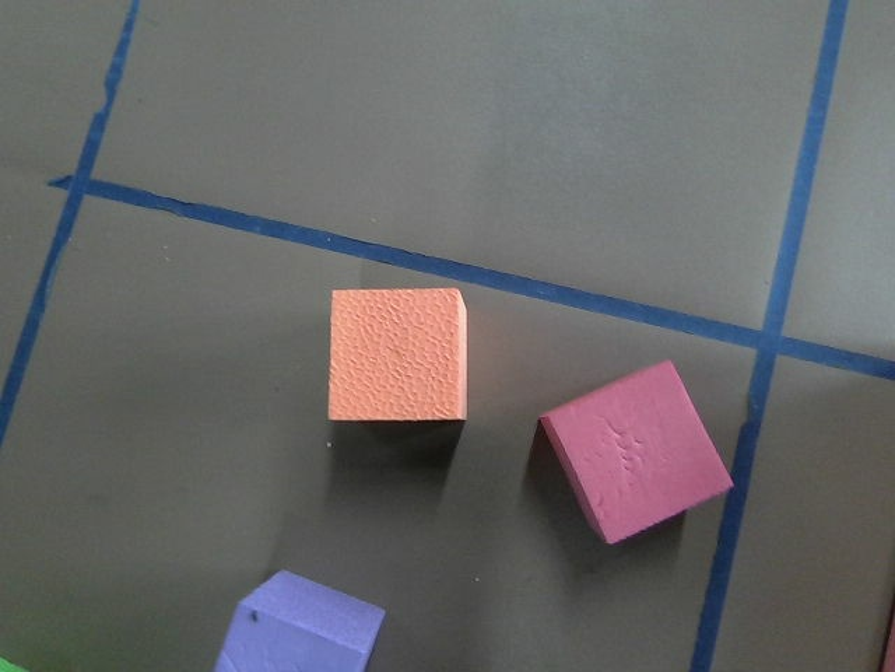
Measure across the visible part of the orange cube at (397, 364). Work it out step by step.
Physical size ≈ 6.0 cm
Edges: (397, 289), (397, 420)
Size in pixels = 420 - 289 = 131 px
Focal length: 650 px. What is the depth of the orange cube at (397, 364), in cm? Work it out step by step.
Depth = focal length · physical size / size in pixels = 650 · 6.0 / 131 = 29.8 cm
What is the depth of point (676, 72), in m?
0.36
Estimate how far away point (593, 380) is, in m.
0.34
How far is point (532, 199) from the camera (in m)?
0.36
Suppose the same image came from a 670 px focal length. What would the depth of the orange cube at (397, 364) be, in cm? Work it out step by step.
Depth = focal length · physical size / size in pixels = 670 · 6.0 / 131 = 30.7 cm
